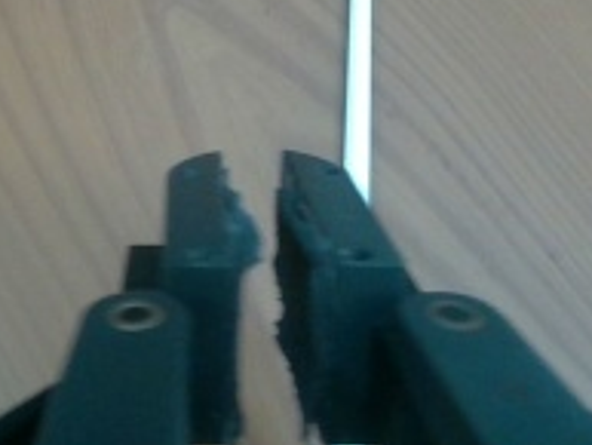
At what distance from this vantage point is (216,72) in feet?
0.55

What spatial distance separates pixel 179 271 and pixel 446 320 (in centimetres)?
2.9

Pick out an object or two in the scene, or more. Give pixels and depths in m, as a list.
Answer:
- white chopstick (354, 19): 0.174 m

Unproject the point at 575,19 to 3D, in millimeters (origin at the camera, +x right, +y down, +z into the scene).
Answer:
(70, -52, 177)

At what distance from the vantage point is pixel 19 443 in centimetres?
5.9

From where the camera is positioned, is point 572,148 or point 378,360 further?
point 572,148

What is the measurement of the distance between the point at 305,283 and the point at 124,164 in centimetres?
9.2

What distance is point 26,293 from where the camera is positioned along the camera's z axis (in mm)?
152

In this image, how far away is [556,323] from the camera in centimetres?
15.8

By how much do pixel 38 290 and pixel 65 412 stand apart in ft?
0.34

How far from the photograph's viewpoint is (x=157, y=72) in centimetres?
16.7

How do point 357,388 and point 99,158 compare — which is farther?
point 99,158

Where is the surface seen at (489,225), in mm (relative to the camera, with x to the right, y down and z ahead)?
(43, 0, 162)

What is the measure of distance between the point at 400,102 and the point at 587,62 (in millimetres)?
47

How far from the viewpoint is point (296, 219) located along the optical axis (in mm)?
89

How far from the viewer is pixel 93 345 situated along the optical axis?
6.5cm

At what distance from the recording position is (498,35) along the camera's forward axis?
175 millimetres
